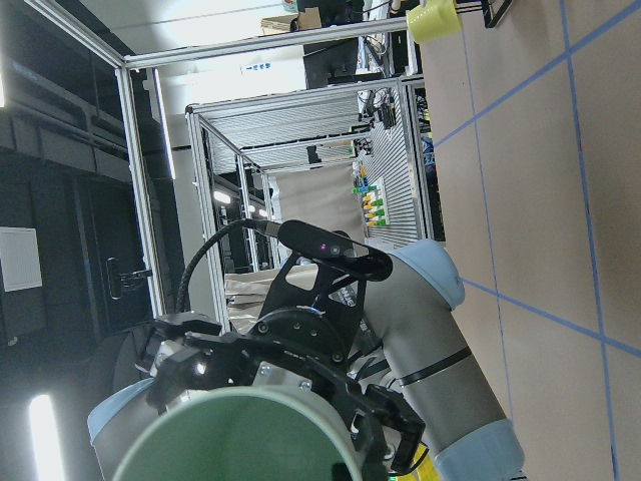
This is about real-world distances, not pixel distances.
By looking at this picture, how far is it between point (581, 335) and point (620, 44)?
16.42 inches

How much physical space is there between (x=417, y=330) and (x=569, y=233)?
403 mm

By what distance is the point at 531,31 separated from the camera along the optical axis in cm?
72.6

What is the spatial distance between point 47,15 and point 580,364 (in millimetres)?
1320

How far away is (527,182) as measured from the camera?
0.817m

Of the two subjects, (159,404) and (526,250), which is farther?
(526,250)

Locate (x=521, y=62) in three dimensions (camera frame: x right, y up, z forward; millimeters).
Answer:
(337, 297, 776)

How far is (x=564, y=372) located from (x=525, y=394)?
8.43 inches

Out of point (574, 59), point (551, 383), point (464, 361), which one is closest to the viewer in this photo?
point (464, 361)

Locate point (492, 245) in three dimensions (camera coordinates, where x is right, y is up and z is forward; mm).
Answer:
(386, -14, 1040)

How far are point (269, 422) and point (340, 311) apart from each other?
0.149 m

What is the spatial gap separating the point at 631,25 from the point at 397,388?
0.467m

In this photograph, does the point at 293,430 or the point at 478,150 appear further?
the point at 478,150

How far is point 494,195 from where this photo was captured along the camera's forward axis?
983 mm

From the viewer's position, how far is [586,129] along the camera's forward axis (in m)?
0.619

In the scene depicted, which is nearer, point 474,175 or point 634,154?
point 634,154

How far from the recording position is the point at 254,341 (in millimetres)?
288

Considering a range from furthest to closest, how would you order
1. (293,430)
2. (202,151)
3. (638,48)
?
(202,151), (638,48), (293,430)

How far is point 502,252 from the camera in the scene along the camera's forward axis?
38.75 inches

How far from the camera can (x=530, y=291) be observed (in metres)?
0.874

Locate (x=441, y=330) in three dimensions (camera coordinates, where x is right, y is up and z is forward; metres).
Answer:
(0.114, -0.087, 0.438)

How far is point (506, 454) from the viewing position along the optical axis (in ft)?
1.294

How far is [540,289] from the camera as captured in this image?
0.828 meters
